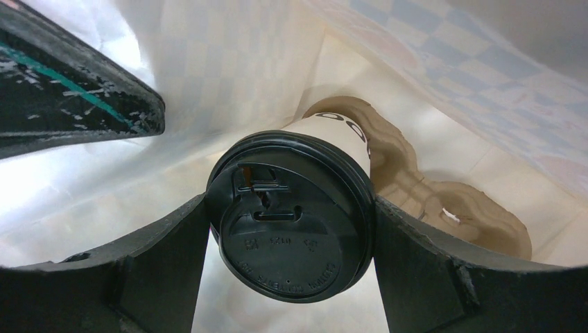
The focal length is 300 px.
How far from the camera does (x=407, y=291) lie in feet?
0.313

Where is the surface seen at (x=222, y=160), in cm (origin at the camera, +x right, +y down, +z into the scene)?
(-3.2, -0.3, 13.4)

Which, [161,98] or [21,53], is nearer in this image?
[21,53]

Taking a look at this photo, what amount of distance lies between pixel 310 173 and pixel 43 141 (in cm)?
8.5

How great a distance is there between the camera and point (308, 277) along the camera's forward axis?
0.451 feet

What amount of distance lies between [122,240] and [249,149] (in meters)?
0.061

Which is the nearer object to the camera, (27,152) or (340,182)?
(27,152)

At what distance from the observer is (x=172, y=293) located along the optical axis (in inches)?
3.82

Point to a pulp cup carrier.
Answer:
[416,188]

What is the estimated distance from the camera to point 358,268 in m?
0.133

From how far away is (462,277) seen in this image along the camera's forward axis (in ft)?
0.212

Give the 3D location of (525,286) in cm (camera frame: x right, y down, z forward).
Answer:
(3.7, 1.9, 4.7)

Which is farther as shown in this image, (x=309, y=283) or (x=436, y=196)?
(x=436, y=196)

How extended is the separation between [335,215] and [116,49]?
93 millimetres

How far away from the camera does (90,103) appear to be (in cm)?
7.6

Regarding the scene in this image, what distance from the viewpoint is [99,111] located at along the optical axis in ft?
0.257

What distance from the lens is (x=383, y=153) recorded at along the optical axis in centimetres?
29.2

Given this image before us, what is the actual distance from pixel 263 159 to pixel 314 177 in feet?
0.072
